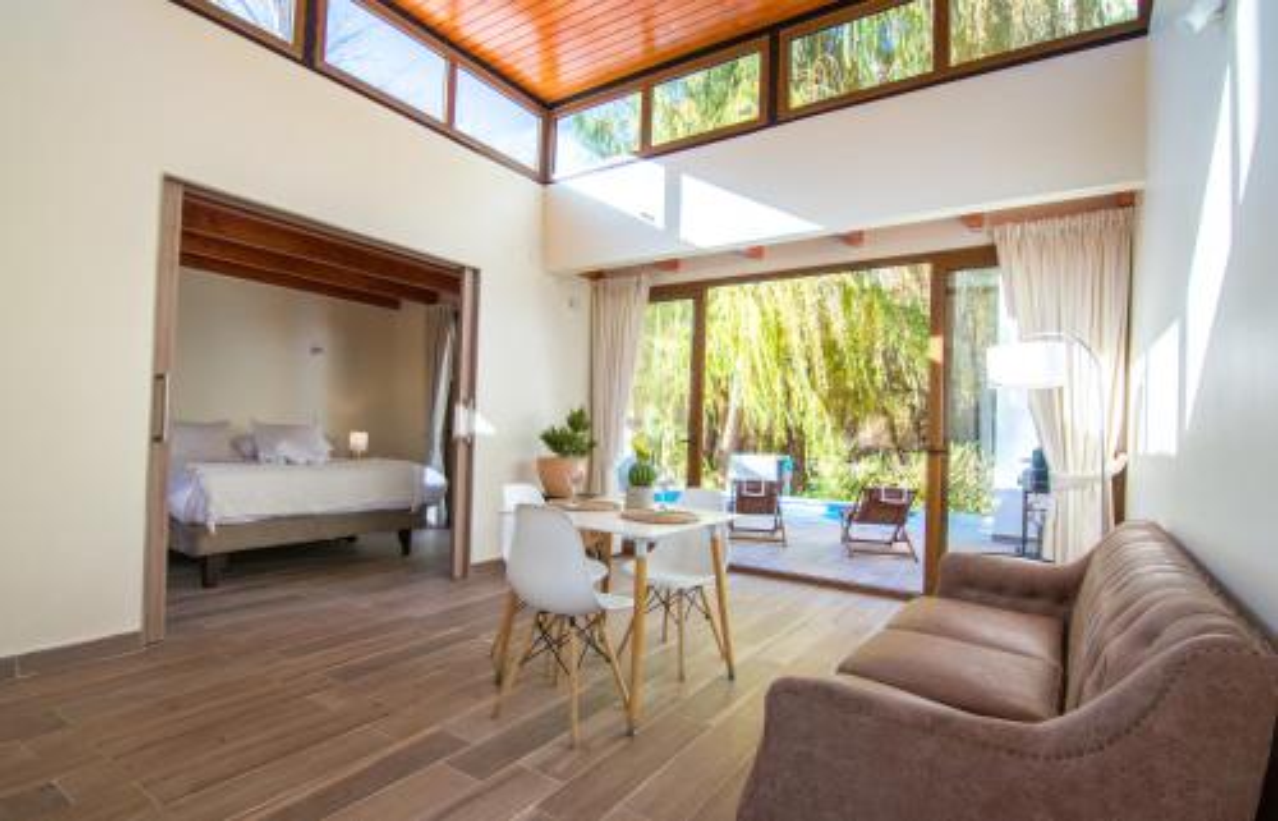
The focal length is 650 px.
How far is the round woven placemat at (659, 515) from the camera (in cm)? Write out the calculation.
Edge pixels: (621, 516), (698, 516)
Physical size ≈ 34.7 cm
Apparent size = 698 - 621 = 77 px
Distance = focal length · physical size / apparent size = 650 · 34.7 / 77 = 292.9 cm
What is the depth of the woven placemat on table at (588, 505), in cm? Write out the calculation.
Edge pixels: (549, 504), (621, 504)
Physical size ≈ 36.3 cm
Apparent size = 621 - 549 = 72 px
Distance = focal length · physical size / apparent size = 650 · 36.3 / 72 = 327.7 cm
